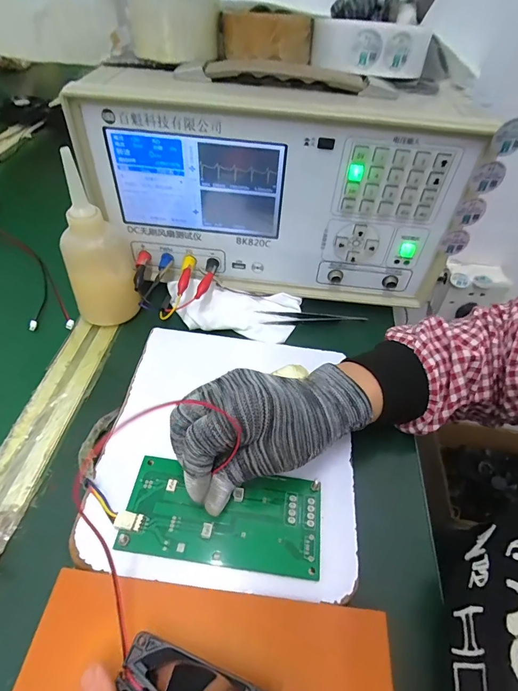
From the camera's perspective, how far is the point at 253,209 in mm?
366

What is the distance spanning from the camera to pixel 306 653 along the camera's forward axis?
0.711 ft

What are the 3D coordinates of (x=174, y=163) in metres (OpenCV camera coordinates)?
(-0.076, -0.163, 0.341)

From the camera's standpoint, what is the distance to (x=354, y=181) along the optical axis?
32.9cm

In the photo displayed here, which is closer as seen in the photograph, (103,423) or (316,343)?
(103,423)

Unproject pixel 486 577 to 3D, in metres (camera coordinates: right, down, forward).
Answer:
(0.128, 0.131, 0.214)

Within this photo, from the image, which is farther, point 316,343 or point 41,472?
point 316,343

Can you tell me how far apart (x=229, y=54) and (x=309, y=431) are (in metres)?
0.348

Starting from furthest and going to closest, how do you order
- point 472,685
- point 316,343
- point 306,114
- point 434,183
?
point 316,343 > point 434,183 > point 306,114 > point 472,685

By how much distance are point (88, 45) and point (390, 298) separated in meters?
0.463

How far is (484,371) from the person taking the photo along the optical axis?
0.321m

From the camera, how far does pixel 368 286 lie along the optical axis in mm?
416

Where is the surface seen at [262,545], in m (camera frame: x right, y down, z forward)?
(0.003, 0.135, 0.255)

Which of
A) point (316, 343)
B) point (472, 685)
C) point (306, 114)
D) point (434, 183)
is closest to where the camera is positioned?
point (472, 685)

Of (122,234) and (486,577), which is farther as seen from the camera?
(122,234)

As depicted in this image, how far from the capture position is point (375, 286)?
1.363ft

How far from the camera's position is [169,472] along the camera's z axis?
28.2cm

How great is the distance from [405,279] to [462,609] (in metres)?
0.294

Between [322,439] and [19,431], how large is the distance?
0.249m

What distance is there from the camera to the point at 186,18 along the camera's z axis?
335 mm

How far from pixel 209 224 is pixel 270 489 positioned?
0.842 feet

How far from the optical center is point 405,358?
315 millimetres

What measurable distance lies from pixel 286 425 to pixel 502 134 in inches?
10.69
